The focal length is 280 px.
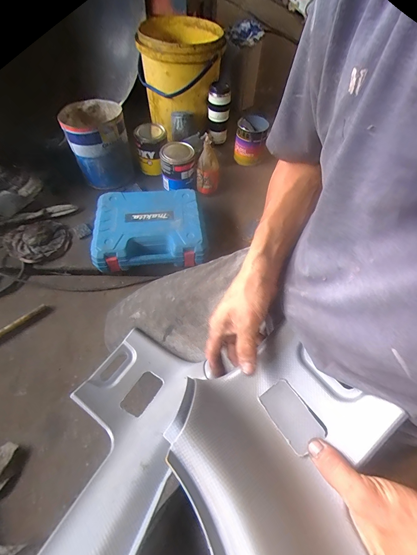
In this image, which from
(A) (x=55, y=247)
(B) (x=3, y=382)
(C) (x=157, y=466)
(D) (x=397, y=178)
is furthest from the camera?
(A) (x=55, y=247)

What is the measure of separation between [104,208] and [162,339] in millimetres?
432

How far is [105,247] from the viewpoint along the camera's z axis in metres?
0.667

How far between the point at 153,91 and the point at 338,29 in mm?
918

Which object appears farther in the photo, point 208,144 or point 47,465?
point 208,144

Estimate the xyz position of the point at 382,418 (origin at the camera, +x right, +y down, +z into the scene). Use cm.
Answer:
(15.9, 13.0, 25.8)

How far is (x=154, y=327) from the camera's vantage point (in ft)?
1.617

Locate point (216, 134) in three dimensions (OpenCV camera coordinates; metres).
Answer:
(0.028, -0.514, 1.007)

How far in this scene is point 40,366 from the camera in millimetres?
587

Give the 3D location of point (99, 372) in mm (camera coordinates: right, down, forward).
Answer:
(-173, 151, 445)

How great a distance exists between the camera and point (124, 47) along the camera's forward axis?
3.576 feet

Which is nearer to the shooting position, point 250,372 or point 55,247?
point 250,372

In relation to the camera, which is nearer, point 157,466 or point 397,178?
point 397,178

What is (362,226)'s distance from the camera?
0.786 ft

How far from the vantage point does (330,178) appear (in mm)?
241

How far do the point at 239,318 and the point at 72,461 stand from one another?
44.4cm

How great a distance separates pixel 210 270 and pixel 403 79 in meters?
0.341

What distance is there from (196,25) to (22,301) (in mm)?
1048

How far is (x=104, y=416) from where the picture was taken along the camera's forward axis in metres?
0.400

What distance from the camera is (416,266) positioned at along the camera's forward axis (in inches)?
7.81

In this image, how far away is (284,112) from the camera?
0.333m

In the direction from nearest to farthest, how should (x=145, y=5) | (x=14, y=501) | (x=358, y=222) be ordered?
(x=358, y=222) < (x=14, y=501) < (x=145, y=5)

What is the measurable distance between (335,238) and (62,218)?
0.777 metres
